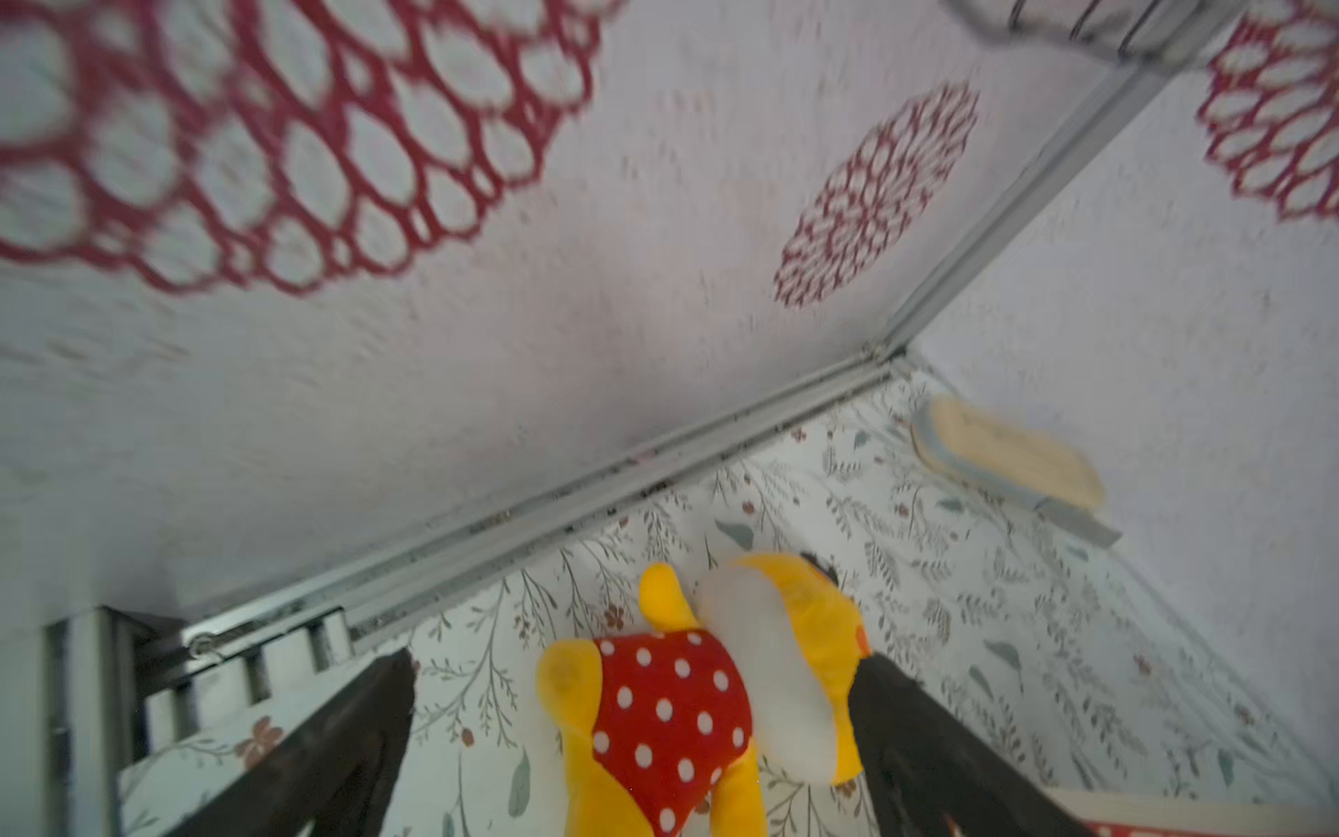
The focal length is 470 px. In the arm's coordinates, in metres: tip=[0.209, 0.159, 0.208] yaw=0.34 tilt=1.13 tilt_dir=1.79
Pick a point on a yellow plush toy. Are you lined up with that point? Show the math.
Yellow plush toy: pixel (671, 704)
Spot straight below the gripper: (532, 758)
Error right in the picture ≈ 0.058 m
Error up in the picture ≈ 0.018 m
Picture right, in the arm's axes = (cos(yaw), sin(yaw)) = (cos(0.34), sin(0.34)) = (0.943, 0.333)
Picture up, in the arm's axes = (-sin(yaw), cos(yaw)) = (-0.333, 0.943)
Move = error right × picture right + error up × picture up = 0.058 × (0.943, 0.333) + 0.018 × (-0.333, 0.943) = (0.049, 0.036) m
Goal = tip + move = (0.209, 0.159) + (0.049, 0.036) = (0.258, 0.195) m
Length of the move = √(0.049² + 0.036²) = 0.061 m
Lined up (within 0.02 m)? 0.061 ≥ 0.02, so no
